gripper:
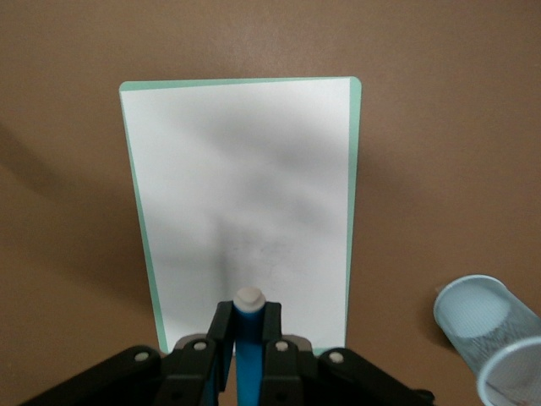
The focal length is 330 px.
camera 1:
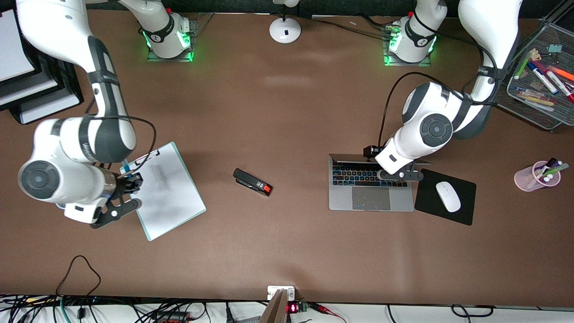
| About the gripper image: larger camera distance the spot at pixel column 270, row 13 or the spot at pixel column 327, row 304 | The spot at pixel column 327, row 304 |
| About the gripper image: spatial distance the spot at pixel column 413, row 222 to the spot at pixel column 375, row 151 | 9 cm |
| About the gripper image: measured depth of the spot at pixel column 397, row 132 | 31 cm |
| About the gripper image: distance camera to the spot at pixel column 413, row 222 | 33 cm |
